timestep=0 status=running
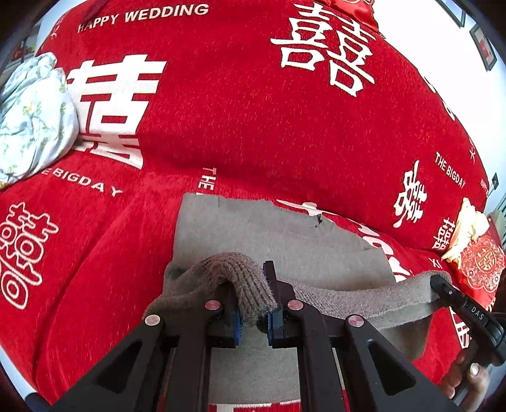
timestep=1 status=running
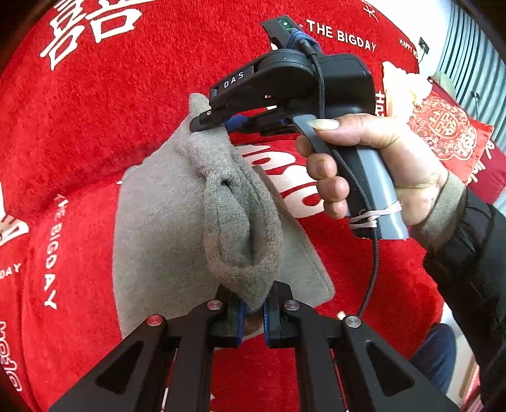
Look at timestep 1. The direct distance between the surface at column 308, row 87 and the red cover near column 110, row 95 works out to 0.317 metres.
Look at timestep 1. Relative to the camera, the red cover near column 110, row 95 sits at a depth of 0.214 metres.
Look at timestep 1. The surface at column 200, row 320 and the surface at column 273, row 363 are 0.143 metres apart.
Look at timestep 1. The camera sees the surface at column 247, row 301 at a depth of 0.085 metres.
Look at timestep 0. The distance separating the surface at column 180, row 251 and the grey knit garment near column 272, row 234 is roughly 0.163 metres.
